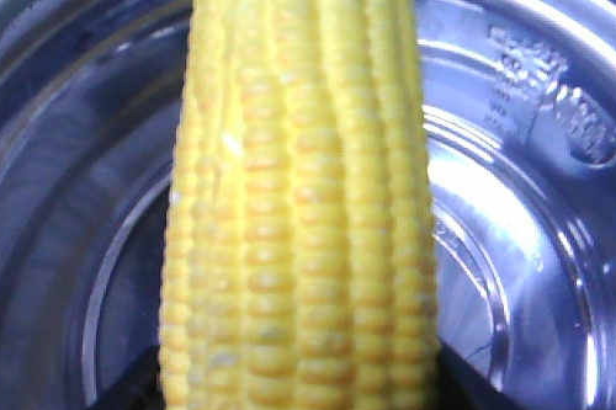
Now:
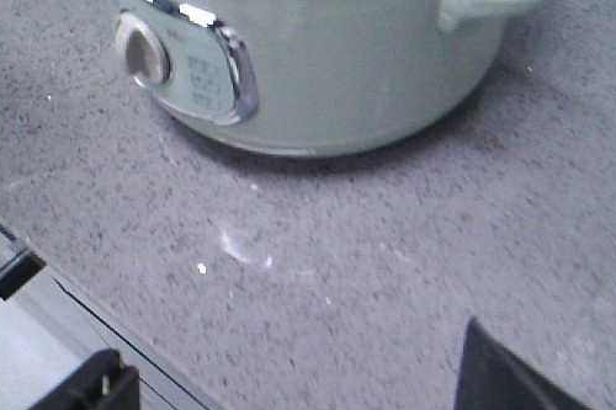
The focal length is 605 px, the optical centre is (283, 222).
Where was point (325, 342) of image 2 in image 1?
out of view
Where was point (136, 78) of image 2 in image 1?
out of view
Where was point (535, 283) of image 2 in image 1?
out of view
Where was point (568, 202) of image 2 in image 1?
out of view
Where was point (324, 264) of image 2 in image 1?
out of view
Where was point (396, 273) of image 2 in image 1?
out of view
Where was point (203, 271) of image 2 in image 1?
out of view
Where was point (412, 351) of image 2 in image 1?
out of view
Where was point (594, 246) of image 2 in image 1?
out of view
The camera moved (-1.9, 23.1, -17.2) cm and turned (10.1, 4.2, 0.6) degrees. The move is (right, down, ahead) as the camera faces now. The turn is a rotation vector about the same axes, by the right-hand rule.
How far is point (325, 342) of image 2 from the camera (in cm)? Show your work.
Match in image 1: out of view, so can't triangulate
Estimated depth ~ 31.3 cm
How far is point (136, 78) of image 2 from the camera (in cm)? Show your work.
Match in image 1: out of view, so can't triangulate
Estimated depth ~ 34.5 cm
